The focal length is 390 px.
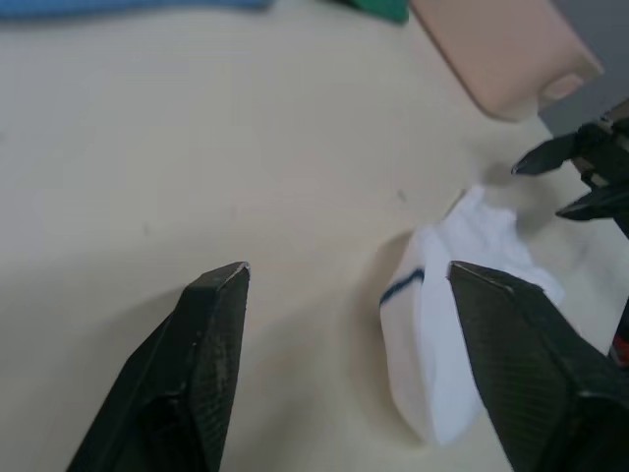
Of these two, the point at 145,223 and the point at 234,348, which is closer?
the point at 234,348

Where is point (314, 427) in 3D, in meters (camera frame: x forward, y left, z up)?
(0.108, 0.000, -0.053)

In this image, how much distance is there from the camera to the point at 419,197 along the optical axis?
0.698 ft

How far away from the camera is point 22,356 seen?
7.7 cm

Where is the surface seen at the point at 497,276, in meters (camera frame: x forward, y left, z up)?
(0.081, -0.038, -0.009)

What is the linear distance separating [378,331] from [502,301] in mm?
72

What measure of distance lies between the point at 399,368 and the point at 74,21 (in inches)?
6.19

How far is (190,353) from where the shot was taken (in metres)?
0.060

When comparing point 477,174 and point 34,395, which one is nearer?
point 34,395

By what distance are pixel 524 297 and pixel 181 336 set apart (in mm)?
61

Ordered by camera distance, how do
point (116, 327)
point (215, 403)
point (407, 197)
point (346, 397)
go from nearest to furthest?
point (215, 403) < point (116, 327) < point (346, 397) < point (407, 197)

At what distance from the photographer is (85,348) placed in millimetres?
84

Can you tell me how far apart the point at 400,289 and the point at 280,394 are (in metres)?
0.056

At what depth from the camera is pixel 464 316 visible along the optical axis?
8.8cm

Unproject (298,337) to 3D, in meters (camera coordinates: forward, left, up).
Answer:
(0.119, 0.005, -0.031)

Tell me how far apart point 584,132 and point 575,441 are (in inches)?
11.99

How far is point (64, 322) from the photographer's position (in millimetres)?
84

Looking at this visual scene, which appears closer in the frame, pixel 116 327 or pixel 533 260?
pixel 116 327

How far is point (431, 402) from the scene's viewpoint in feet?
0.439

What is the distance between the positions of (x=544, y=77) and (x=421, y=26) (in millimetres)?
133

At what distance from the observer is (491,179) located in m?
0.296

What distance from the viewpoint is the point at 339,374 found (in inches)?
4.79

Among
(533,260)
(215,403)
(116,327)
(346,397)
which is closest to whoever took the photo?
(215,403)
